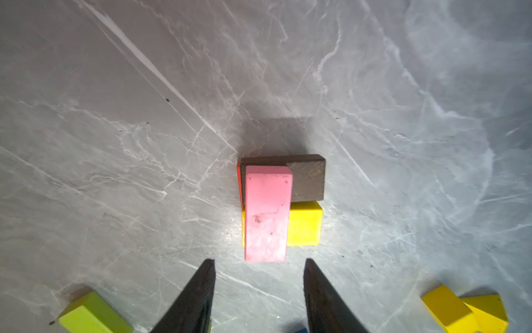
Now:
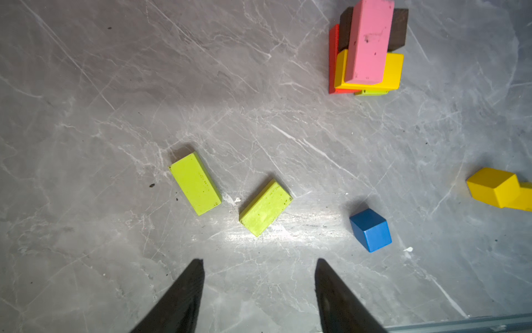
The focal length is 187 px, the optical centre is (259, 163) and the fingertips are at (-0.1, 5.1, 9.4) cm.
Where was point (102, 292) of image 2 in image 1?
out of view
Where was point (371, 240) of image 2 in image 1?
out of view
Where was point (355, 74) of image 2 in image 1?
[248, 256]
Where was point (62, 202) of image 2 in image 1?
out of view
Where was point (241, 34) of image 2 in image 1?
[124, 173]
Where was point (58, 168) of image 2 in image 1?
out of view
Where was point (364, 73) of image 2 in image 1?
[259, 254]
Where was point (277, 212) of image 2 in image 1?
out of view
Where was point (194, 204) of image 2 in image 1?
out of view
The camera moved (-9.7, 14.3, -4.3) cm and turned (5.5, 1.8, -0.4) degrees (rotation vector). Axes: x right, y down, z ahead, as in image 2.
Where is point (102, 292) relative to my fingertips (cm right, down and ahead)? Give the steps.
Match in image 1: out of view, so can't triangulate
Depth ≈ 23.0 cm
Right of the camera ≈ -19.2 cm
Down from the camera ≈ 14.9 cm
Offset = (right, down, depth) - fingertips = (-19.2, 14.9, 23.0) - (-0.1, 5.1, 9.4) = (-19.1, 9.8, 13.6) cm
Between the fingers? no
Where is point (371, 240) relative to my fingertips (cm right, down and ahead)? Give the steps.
Match in image 1: out of view, so can't triangulate
Depth ≈ 21.6 cm
Right of the camera ≈ 13.0 cm
Down from the camera ≈ 8.3 cm
Offset = (right, down, depth) - fingertips = (13.0, 8.3, 21.6) - (-0.1, 5.1, 9.4) = (13.1, 3.2, 12.2) cm
Between the fingers? no
